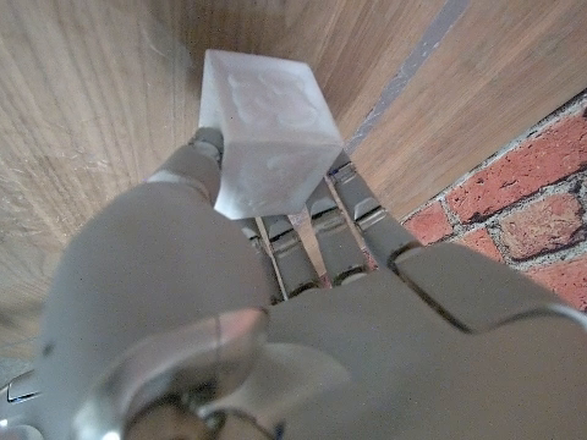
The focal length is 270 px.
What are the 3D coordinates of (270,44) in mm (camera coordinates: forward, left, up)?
(146, 12, 85)

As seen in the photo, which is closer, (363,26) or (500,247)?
(363,26)

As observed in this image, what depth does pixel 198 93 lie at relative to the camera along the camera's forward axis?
0.155 metres

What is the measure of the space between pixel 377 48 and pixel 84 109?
0.170 m

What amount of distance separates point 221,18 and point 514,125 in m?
0.361

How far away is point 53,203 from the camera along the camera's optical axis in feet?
0.618

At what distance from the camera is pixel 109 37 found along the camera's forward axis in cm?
11.7

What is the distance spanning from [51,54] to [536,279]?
515 millimetres

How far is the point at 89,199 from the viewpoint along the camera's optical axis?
198 millimetres

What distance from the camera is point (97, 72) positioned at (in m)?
0.126

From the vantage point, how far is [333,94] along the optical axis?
0.193 m

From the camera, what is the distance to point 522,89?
277 millimetres

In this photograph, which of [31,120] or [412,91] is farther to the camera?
[412,91]

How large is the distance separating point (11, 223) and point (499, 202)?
53.9cm

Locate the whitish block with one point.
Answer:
(264, 128)

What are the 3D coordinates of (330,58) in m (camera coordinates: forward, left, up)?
(0.166, -0.022, 0.089)

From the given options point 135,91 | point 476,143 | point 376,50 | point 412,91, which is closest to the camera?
point 135,91

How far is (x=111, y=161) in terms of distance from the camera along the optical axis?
175mm
